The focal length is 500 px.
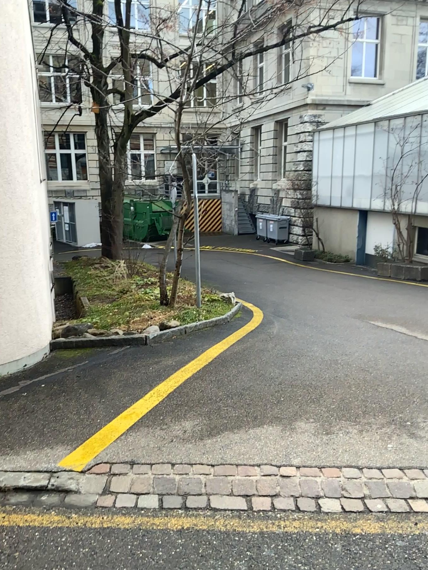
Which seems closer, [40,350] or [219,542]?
[219,542]

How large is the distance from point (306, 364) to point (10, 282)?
271 centimetres

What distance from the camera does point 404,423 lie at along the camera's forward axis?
339 cm

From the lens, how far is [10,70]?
422 centimetres

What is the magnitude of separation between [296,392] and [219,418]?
80 centimetres

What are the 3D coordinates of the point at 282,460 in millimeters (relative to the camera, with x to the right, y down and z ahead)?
(394, 1008, 2870)

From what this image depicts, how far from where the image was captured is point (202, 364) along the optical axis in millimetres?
4581

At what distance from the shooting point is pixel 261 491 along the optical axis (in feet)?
8.37

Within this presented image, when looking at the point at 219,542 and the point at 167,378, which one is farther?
the point at 167,378

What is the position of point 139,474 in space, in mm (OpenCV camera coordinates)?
(-404, 1031, 2713)

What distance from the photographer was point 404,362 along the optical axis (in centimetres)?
477

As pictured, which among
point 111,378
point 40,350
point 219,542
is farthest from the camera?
point 40,350

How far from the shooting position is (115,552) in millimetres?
2161

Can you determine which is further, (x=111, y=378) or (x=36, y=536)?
(x=111, y=378)

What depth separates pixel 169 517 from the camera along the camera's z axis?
241 centimetres

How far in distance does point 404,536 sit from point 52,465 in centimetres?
184

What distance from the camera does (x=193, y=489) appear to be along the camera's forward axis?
2.60 m

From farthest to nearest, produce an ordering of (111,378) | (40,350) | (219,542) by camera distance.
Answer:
(40,350), (111,378), (219,542)

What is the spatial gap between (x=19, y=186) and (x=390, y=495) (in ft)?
12.1

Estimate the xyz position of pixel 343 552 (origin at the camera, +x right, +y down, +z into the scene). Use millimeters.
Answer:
(569, 1173, 2199)

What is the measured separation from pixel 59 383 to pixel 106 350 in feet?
3.31

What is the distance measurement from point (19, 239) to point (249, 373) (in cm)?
230

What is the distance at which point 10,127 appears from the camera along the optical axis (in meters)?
4.20
